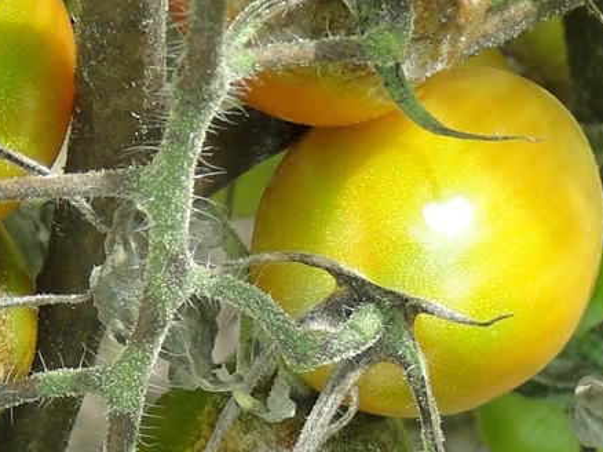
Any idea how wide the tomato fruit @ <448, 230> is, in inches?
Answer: 1.8 in.
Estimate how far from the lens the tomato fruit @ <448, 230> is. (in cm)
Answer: 30.7 cm.
